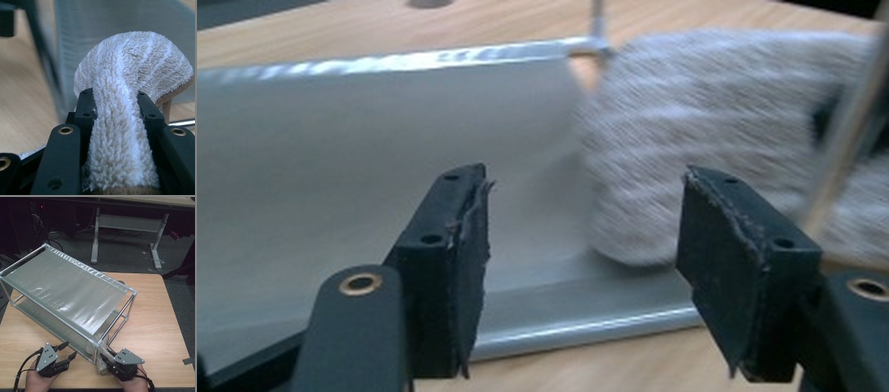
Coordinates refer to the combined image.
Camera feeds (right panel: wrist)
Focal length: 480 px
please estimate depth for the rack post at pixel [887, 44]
9.6 cm.
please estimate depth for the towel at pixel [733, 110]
17.6 cm.
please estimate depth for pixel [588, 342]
17.9 cm.
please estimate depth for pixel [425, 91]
33.8 cm.
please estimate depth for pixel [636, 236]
18.0 cm.
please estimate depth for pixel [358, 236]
22.3 cm.
